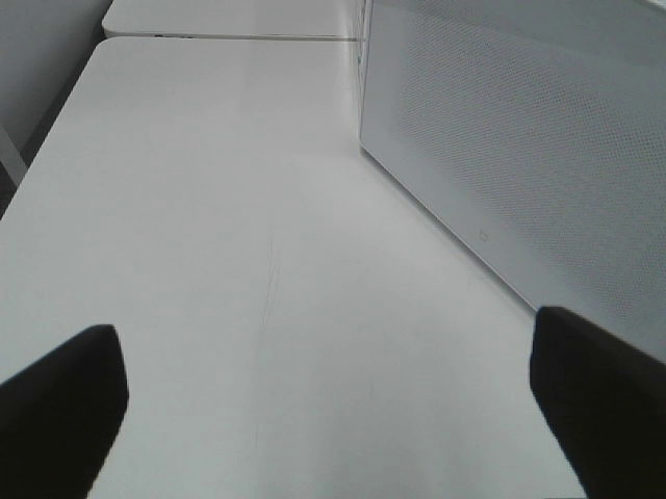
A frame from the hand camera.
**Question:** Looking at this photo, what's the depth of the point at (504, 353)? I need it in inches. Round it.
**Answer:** It's roughly 16 inches from the lens.

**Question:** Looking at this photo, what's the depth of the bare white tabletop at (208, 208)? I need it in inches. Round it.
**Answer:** It's roughly 20 inches from the lens.

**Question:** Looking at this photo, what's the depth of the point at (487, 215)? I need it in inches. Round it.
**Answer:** It's roughly 16 inches from the lens.

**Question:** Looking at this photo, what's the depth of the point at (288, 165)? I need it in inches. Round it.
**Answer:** It's roughly 21 inches from the lens.

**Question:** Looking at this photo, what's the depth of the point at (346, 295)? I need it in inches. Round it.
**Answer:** It's roughly 17 inches from the lens.

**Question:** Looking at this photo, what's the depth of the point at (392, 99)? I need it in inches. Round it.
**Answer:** It's roughly 18 inches from the lens.

